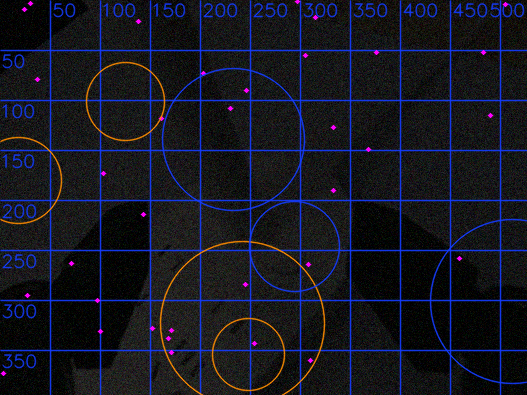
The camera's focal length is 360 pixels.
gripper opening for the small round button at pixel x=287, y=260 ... 1.3 centimeters
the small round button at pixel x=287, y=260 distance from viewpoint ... 16.3 centimeters
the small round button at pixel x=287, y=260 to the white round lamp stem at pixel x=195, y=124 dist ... 8.5 centimeters
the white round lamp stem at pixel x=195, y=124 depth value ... 10.9 centimeters
